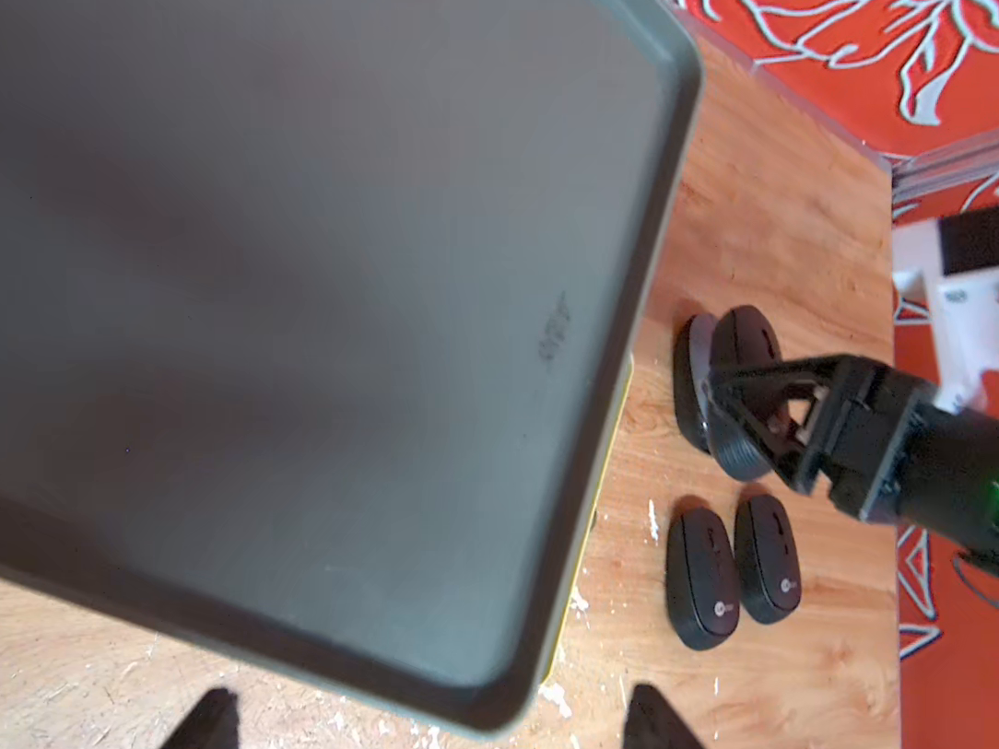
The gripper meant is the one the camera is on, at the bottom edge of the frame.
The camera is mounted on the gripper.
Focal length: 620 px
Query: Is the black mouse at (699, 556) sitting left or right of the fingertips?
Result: Right.
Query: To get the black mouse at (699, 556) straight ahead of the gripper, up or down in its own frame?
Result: Down.
